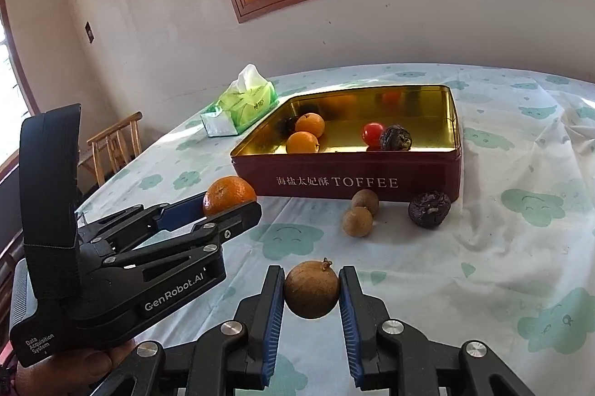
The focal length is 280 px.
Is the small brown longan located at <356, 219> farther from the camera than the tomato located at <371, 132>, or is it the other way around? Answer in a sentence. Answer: The tomato lies farther out.
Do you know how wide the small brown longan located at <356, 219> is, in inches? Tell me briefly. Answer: About 1.0 inches across.
